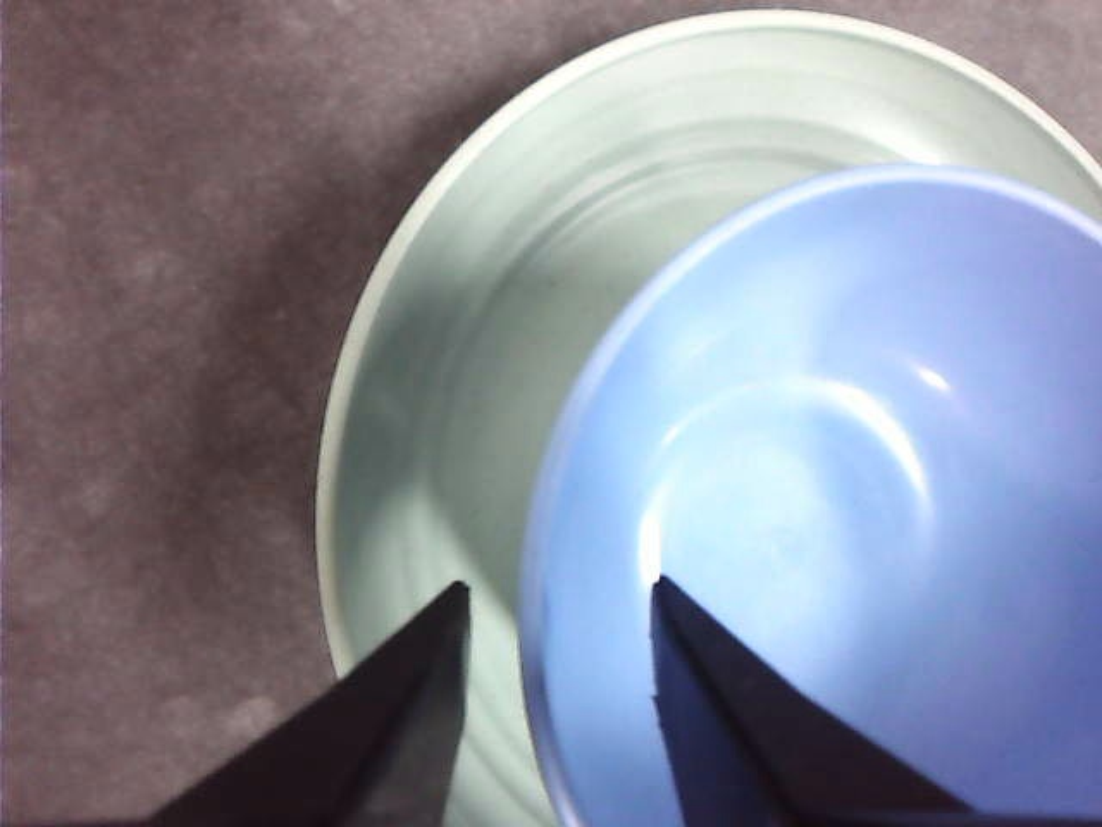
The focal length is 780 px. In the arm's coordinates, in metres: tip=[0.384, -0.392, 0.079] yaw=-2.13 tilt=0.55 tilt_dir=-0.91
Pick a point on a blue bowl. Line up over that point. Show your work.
Blue bowl: at (835, 422)
Going straight down, the gripper lands at: (564, 600)
Error right in the picture ≈ 0.065 m
Error up in the picture ≈ 0.035 m
Picture right, in the arm's axes = (cos(yaw), sin(yaw)) = (cos(-2.13), sin(-2.13)) = (-0.531, -0.848)
Picture up, in the arm's axes = (-sin(yaw), cos(yaw)) = (0.848, -0.531)
Move = error right · picture right + error up · picture up = 0.065 · (-0.531, -0.848) + 0.035 · (0.848, -0.531) = (-0.005, -0.074) m
Goal = tip + move = (0.384, -0.392) + (-0.005, -0.074) = (0.379, -0.466) m
Length of the move = √((-0.005)² + (-0.074)²) = 0.074 m
Lined up already (within 0.02 m)? 0.074 ≥ 0.02, so no
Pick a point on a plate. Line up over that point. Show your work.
Plate: at (691, 116)
Going straight down, the gripper lands at: (564, 600)
Error right in the picture ≈ 0.031 m
Error up in the picture ≈ 0.099 m
Picture right, in the arm's axes = (cos(yaw), sin(yaw)) = (cos(-2.13), sin(-2.13)) = (-0.531, -0.848)
Picture up, in the arm's axes = (-sin(yaw), cos(yaw)) = (0.848, -0.531)
Move = error right · picture right + error up · picture up = 0.031 · (-0.531, -0.848) + 0.099 · (0.848, -0.531) = (0.067, -0.079) m
Goal = tip + move = (0.384, -0.392) + (0.067, -0.079) = (0.451, -0.471) m
Length of the move = √(0.067² + (-0.079)²) = 0.104 m
Lined up already (within 0.02 m)? 0.104 ≥ 0.02, so no
